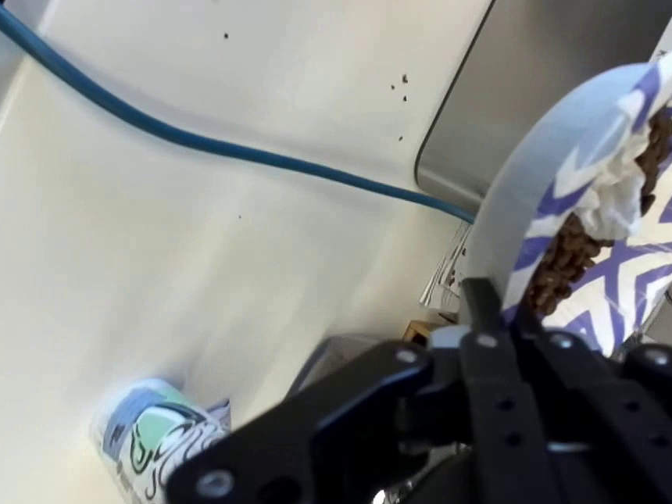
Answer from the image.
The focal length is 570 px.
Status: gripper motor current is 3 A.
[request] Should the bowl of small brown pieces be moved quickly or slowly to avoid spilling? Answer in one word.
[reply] Slowly
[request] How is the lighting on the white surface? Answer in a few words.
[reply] Bright, with soft shadows
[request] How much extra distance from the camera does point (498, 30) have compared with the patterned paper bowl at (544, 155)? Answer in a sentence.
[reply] Along the depth axis, point (498, 30) lies beyond the patterned paper bowl at (544, 155) by 13.2 in.
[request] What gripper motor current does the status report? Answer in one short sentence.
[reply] The gripper motor current is 3 A.
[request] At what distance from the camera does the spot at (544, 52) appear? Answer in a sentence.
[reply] Measured from the camera, the spot at (544, 52) is 18.0 in away.
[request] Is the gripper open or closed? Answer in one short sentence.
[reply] The gripper looks closed on the rim of the bowl.
